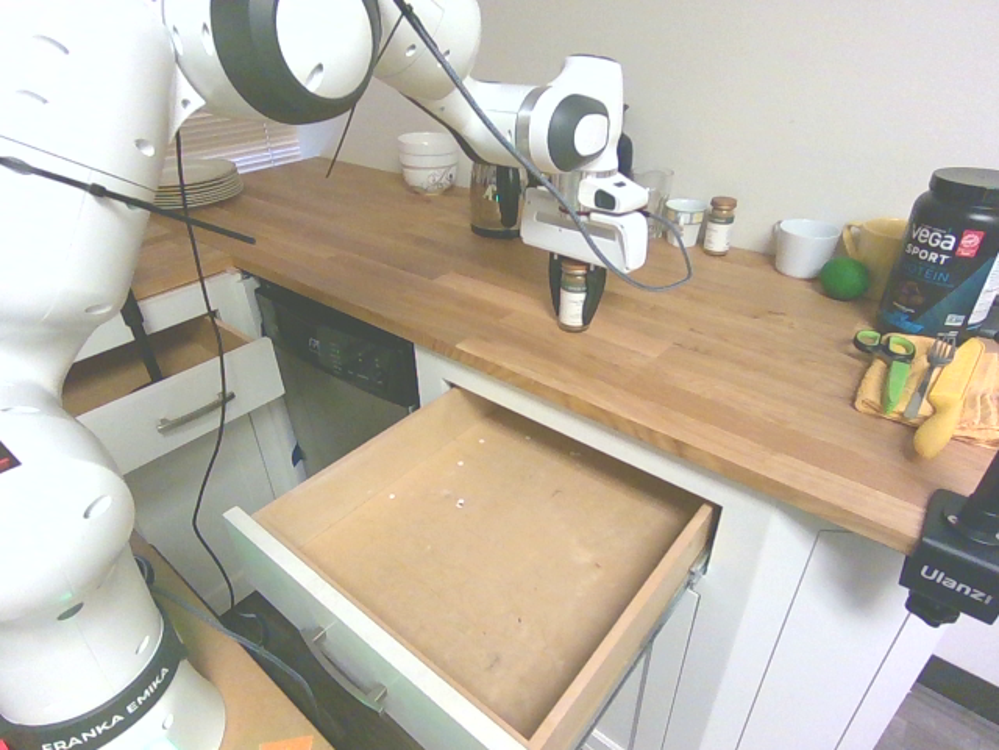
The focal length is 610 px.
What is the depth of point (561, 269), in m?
0.88
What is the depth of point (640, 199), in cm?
77.1
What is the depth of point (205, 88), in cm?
38.7
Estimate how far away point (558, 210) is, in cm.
84.2
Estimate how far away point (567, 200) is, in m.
0.79
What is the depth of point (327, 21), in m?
0.35
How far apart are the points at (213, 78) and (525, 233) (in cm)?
57.1
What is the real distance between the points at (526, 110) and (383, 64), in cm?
23.3
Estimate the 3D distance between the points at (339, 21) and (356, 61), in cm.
2.5
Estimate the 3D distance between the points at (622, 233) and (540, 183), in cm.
16.2
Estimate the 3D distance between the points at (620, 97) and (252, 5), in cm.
52.4
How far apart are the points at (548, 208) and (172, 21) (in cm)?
55.8
